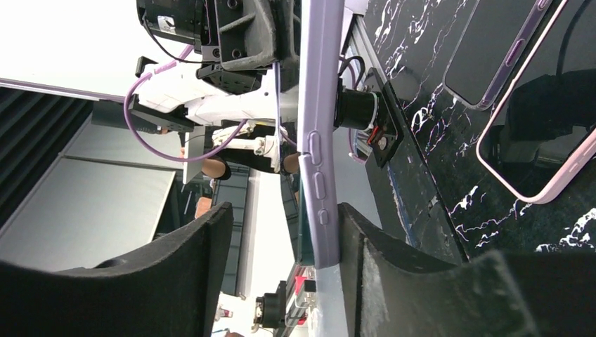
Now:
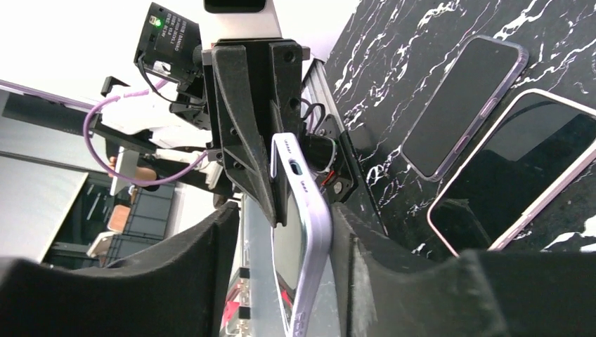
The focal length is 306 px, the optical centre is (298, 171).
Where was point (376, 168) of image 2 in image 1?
[420, 112]
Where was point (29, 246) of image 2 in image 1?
[139, 237]
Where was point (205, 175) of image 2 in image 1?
[270, 159]
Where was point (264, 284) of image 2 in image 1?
hidden
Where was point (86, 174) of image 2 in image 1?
[173, 173]
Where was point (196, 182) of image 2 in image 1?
[263, 167]
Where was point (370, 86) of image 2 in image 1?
[409, 23]
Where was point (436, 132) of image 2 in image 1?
[481, 48]
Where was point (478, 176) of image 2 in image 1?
[538, 85]
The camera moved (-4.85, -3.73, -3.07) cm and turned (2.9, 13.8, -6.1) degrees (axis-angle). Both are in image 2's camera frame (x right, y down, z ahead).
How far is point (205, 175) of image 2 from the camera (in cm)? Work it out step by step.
In image 1: (270, 159)
Lens distortion: small
Corrected for the turn = (270, 159) rotated by (-2.9, -13.8, 6.1) degrees = (193, 167)
Shift in x = 193 − 205 = -12 px
Pixels from centre = 193 − 298 = -105 px
Depth = (focal length × move right − pixels from centre × move ahead) / shift = (306 × (-4.85) − (-105) × (-3.07)) / (-12) = (-1484.1 − 322.35) / (-12) = -1806.45 / (-12) = 150.5 cm
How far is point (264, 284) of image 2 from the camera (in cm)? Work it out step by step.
In image 1: hidden, so can't triangulate
Estimated depth ≈ 71.5 cm
